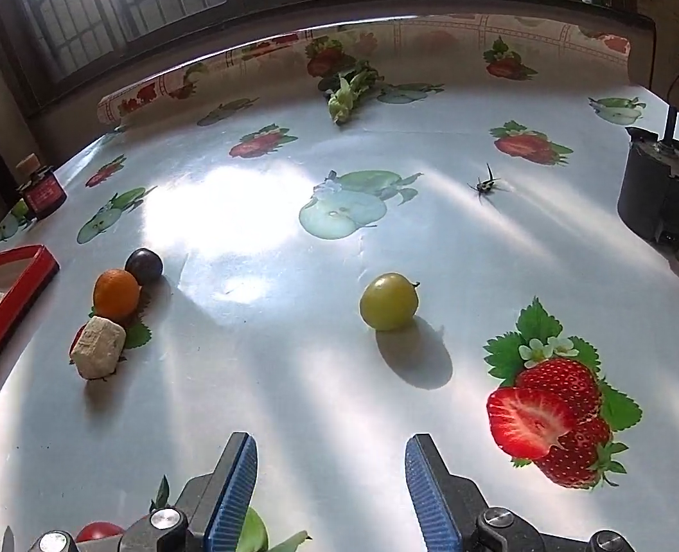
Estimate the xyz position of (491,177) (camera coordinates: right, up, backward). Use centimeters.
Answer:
(11.3, 7.8, -27.8)

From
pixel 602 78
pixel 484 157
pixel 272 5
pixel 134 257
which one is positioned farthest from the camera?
pixel 272 5

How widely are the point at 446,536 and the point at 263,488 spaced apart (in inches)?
3.80

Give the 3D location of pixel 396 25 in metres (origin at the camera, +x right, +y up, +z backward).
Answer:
(0.084, 0.376, -0.498)

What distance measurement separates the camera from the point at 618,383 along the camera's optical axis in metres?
0.14

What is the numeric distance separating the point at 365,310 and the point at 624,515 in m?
0.15

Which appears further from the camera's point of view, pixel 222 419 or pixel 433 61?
pixel 433 61

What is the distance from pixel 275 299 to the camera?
22.3cm

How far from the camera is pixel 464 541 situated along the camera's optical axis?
6.4 cm

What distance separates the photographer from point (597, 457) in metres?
0.12

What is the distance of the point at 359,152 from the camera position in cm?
34.1

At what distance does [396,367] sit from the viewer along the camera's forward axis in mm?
175

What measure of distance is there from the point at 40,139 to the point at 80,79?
1.467 ft

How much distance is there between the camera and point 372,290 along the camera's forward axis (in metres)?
0.18

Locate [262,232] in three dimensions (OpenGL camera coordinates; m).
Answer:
(-0.054, 0.031, -0.274)

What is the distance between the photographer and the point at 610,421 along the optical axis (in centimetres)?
13.3

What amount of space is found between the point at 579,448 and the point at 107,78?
6.546 feet

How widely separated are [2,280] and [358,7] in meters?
1.23

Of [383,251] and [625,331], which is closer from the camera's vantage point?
[625,331]

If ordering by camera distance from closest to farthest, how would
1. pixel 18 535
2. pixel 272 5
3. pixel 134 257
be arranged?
1. pixel 18 535
2. pixel 134 257
3. pixel 272 5

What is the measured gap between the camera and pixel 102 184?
0.46 metres

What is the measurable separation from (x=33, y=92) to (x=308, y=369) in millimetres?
2372

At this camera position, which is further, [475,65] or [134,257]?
[475,65]
